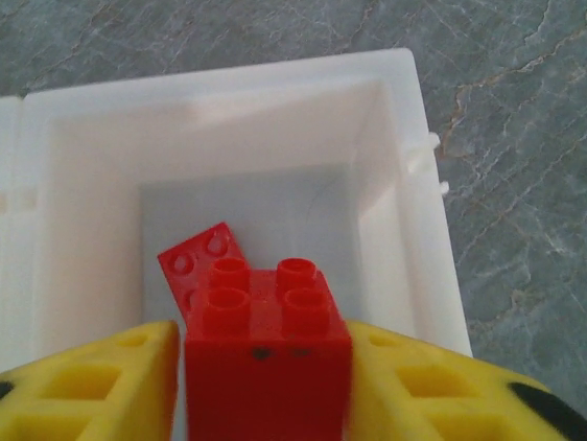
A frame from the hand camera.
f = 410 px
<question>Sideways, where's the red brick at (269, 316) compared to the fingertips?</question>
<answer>Right 0.2 centimeters.</answer>
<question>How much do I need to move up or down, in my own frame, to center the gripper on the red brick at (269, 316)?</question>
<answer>Up 1.5 centimeters.</answer>
